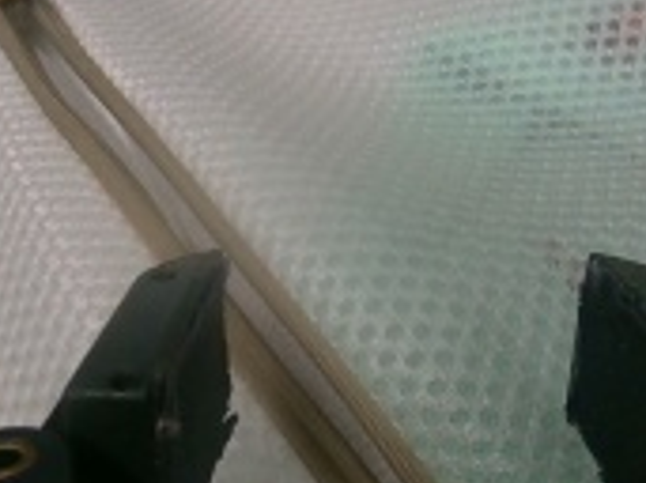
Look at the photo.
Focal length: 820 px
Input: Estimate the camera's range to the spot at pixel 134,145.
Output: About 0.172 m
Input: Depth of the spot at pixel 527,160 from the viewer?
Output: About 0.169 m
Input: Quick one: how much further out is the spot at pixel 613,133 than the spot at pixel 447,284?
Output: About 0.023 m
Input: Determine whether the spot at pixel 236,5 or the spot at pixel 311,443 is closer to the camera.
Output: The spot at pixel 311,443
Input: distance from camera to the spot at pixel 273,43?
Output: About 0.195 m
